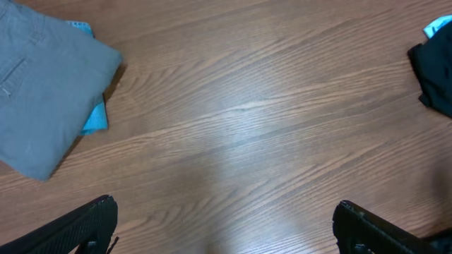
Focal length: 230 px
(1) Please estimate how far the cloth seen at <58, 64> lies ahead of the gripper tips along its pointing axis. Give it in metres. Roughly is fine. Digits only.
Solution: 0.34
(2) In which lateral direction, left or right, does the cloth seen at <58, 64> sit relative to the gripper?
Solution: left
